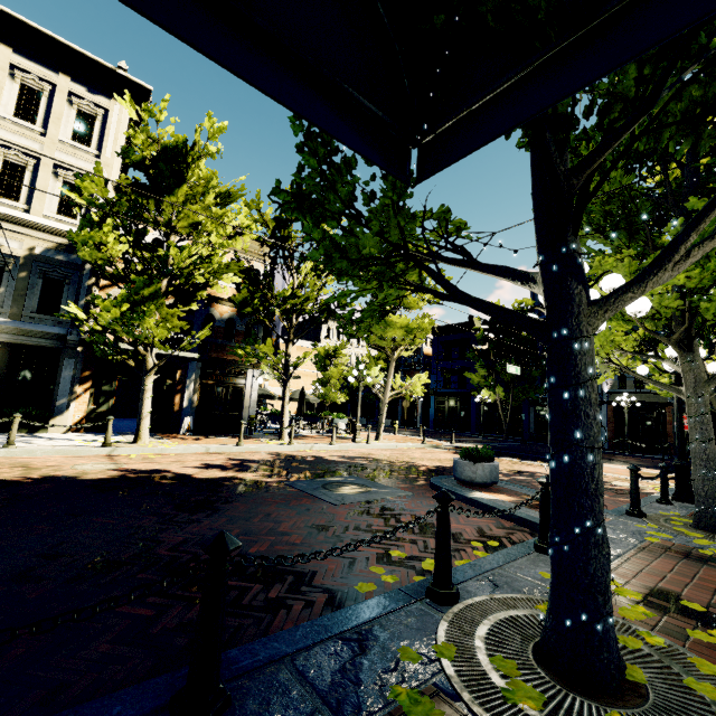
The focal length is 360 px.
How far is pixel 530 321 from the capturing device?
2.61 metres

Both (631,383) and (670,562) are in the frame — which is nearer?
(670,562)

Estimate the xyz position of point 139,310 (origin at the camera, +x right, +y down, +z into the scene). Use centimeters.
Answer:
(-637, -138, 1042)

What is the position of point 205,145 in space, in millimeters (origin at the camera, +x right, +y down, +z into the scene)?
(-4459, -6190, 10453)

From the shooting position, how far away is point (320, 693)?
196 centimetres

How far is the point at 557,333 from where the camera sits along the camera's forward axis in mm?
2525

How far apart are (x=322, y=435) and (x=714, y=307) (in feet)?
55.7

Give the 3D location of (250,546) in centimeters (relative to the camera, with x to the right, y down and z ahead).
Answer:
(-128, 223, 424)

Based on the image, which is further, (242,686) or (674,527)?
(674,527)

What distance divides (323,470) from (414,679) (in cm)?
775

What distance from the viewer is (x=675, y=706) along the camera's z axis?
2018mm

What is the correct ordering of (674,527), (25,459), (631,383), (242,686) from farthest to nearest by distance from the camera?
(631,383)
(25,459)
(674,527)
(242,686)

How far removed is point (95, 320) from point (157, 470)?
5.48 metres

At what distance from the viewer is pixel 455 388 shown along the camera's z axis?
3491 cm

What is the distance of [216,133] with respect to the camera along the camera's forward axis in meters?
10.1

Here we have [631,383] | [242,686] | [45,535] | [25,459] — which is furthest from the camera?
[631,383]

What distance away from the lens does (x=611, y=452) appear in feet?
71.4

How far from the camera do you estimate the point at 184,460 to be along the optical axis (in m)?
9.77

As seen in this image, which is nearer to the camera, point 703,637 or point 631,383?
point 703,637

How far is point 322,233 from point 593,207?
19.8 ft

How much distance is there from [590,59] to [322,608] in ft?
12.9

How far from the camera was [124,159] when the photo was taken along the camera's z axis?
1103cm

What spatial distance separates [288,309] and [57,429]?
30.0 ft
